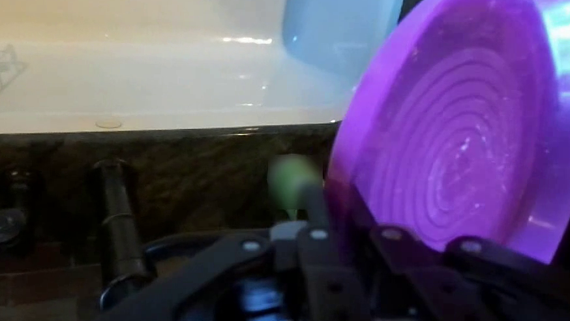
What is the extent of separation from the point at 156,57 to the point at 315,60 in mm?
256

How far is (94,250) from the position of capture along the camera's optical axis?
1.981 ft

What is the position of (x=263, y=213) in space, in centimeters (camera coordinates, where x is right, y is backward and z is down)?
(-3.3, -71.0, 7.8)

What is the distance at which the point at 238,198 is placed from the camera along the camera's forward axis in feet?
2.22

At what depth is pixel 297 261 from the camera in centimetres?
10.8

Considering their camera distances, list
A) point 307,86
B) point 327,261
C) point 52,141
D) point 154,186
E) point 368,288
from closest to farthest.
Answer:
1. point 327,261
2. point 368,288
3. point 52,141
4. point 154,186
5. point 307,86

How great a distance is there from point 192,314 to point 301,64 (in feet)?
2.39

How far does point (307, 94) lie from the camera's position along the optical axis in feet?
2.44

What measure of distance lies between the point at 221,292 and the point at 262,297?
0.02m

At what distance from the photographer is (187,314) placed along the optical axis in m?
0.10

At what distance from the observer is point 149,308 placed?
94 mm

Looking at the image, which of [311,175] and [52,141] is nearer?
[52,141]

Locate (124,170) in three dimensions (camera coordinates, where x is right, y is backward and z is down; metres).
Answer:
(-0.197, -0.569, 0.012)

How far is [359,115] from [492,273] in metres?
0.06

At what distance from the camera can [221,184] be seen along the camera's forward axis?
2.135 feet

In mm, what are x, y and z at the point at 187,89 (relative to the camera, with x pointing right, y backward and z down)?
(-140, -676, -101)

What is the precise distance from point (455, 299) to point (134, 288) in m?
0.36

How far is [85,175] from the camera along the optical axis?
561mm

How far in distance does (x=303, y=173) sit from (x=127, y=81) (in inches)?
10.91

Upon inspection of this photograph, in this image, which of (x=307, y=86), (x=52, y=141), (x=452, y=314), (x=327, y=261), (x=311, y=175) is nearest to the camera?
(x=452, y=314)

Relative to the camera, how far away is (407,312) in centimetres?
10.9

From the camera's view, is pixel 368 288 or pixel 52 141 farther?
pixel 52 141

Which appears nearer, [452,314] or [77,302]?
[452,314]
